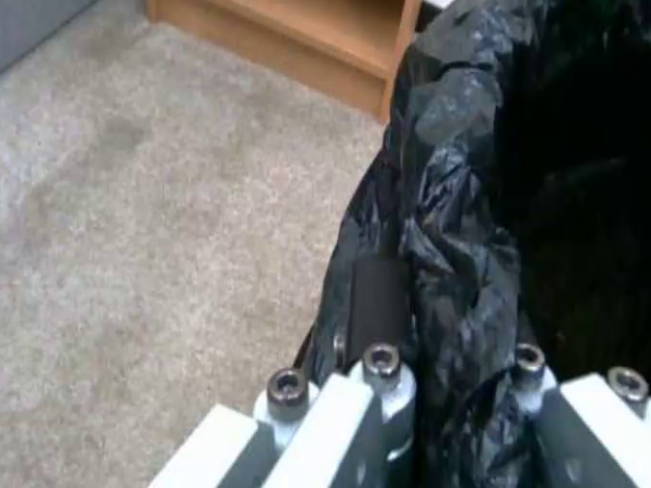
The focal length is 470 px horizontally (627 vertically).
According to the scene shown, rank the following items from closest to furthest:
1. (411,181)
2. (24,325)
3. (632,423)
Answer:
1. (632,423)
2. (411,181)
3. (24,325)

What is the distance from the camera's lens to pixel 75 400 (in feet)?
1.325

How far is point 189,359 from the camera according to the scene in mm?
443

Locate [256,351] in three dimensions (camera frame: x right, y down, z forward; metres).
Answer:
(-0.064, 0.077, 0.460)

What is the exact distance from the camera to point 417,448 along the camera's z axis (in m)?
0.098

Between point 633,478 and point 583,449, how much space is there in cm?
1.2

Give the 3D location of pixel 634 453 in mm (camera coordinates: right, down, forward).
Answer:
(47, 24, 67)

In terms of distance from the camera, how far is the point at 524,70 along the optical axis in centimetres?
14.3

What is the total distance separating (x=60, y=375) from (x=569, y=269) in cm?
39.5

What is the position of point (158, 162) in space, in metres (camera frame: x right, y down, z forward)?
(-0.196, -0.073, 0.586)

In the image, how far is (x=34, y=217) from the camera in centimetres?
50.5

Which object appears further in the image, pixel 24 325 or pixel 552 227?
pixel 24 325

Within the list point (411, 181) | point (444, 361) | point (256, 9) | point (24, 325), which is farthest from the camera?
point (256, 9)

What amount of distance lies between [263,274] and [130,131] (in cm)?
23.3

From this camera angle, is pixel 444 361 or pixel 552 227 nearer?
pixel 444 361

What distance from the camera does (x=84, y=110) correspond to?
24.10 inches

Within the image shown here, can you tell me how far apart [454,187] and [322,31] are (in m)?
0.648

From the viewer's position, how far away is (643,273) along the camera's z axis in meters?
0.207

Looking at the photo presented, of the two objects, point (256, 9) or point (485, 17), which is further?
point (256, 9)

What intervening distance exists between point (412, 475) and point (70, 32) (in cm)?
75.5

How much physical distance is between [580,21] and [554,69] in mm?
14

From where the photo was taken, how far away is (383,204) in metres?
0.134

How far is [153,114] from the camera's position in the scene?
0.634m
